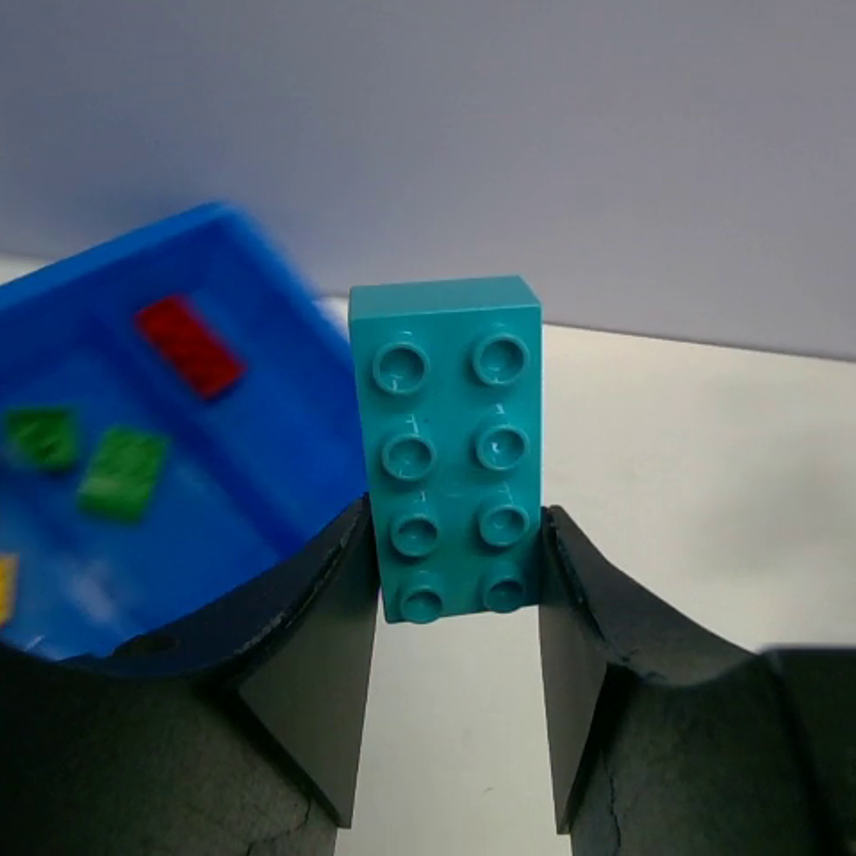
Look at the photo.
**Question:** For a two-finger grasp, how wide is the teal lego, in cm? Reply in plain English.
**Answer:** Roughly 3.0 centimeters.

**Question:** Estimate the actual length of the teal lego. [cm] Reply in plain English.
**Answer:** 6.1 centimeters end to end.

